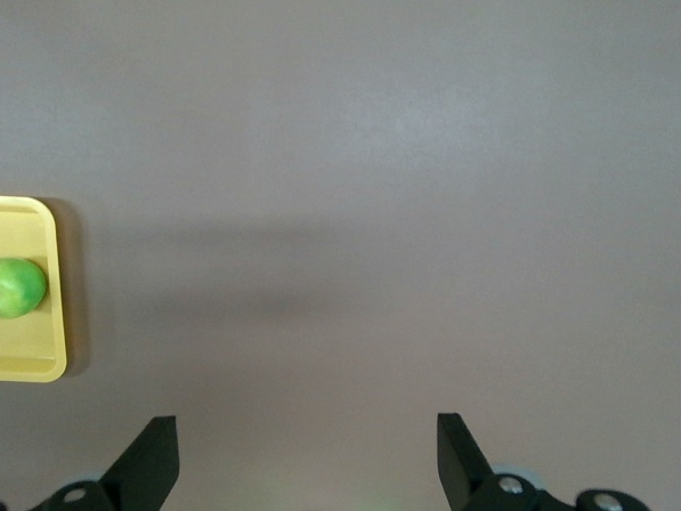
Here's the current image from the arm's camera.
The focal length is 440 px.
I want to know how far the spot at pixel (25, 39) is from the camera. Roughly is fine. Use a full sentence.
From where the picture was taken, the spot at pixel (25, 39) is about 56 centimeters away.
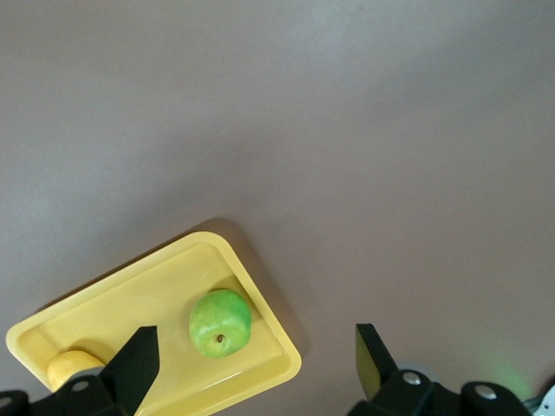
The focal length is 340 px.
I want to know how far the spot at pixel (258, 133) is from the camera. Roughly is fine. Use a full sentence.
From where the picture was taken, the spot at pixel (258, 133) is about 39 centimeters away.
